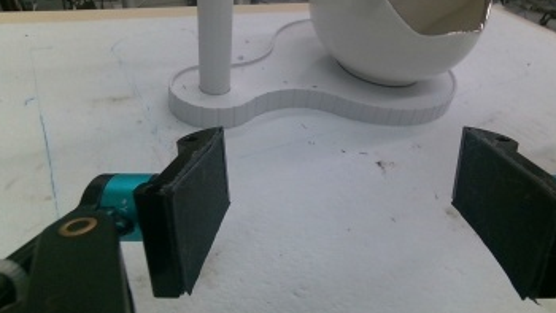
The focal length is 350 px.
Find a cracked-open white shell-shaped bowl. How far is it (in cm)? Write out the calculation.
Location: (391, 54)
Endpoints: (311, 10), (474, 45)
Size in pixels = sqrt((474 - 311)^2 + (45 - 10)^2) = 167 px
Actual size ≈ 12.0 cm
Depth = focal length * actual size / size in pixels = 350 * 12.0 / 167 = 25.1 cm
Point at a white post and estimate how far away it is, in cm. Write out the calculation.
Location: (208, 46)
Endpoints: (199, 25), (231, 25)
Size in pixels = 231 - 199 = 32 px
Actual size ≈ 1.8 cm
Depth = focal length * actual size / size in pixels = 350 * 1.8 / 32 = 19.7 cm
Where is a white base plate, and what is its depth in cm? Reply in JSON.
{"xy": [293, 78], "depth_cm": 26.0}
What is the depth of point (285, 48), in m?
0.299
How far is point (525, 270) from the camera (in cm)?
7.8
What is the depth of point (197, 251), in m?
0.081
